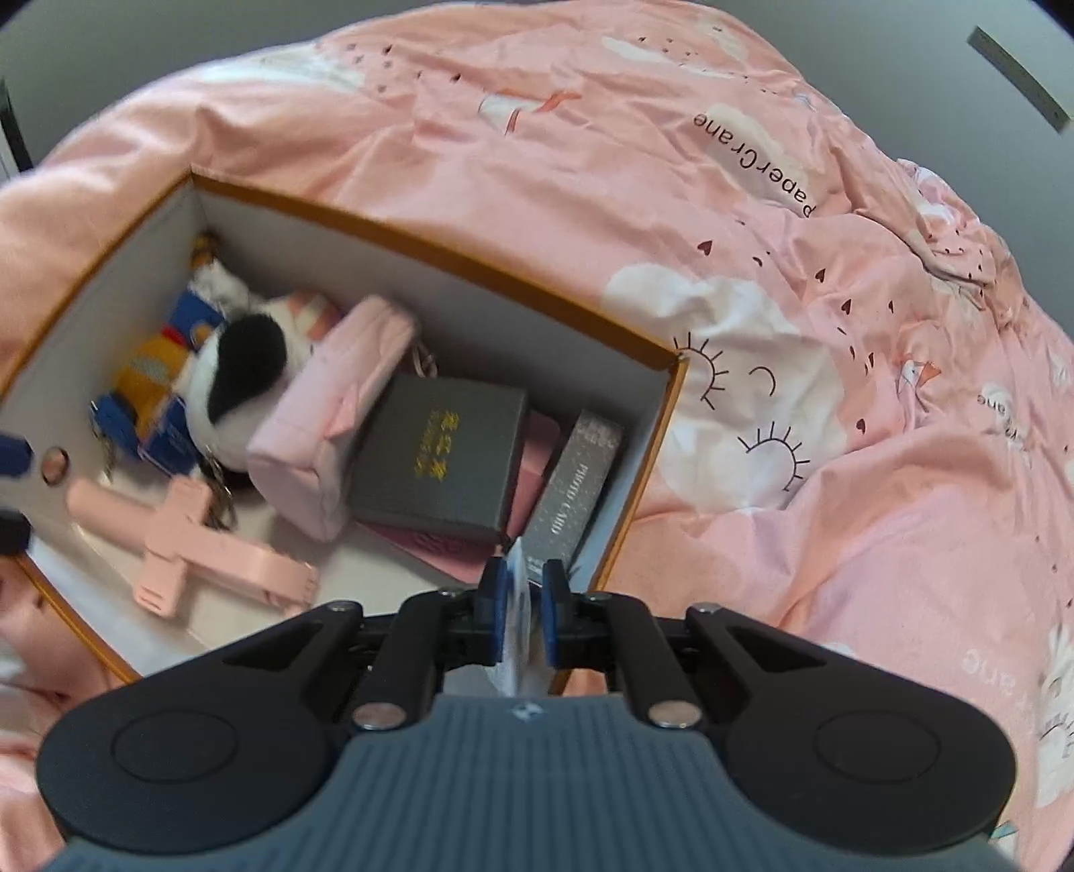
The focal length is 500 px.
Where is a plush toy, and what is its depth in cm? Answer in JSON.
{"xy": [243, 367], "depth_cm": 20.1}
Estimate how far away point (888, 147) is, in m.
1.194
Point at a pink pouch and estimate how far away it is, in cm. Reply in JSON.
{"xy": [300, 449], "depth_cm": 18.1}
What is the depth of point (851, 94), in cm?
115.5
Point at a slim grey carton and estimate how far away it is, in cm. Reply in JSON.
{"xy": [557, 525], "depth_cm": 22.5}
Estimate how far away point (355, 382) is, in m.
0.204
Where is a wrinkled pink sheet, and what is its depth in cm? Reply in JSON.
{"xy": [863, 476], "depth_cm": 30.1}
